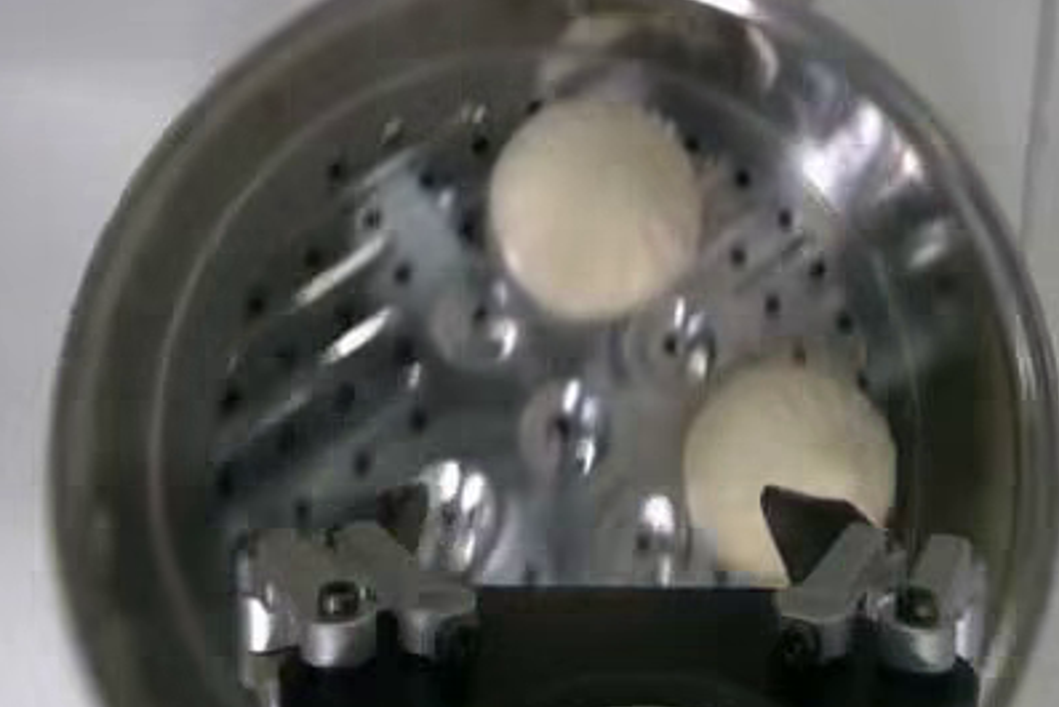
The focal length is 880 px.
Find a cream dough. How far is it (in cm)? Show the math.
Location: (596, 196)
Endpoints: (519, 131), (670, 282)
Apparent size = √((670 − 519)² + (282 − 131)²) = 214 px
Actual size ≈ 7.5 cm
Depth = focal length × actual size / apparent size = 880 × 7.5 / 214 = 30.8 cm
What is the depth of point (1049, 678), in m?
0.49
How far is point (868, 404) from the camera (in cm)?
30.5
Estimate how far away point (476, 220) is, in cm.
32.8
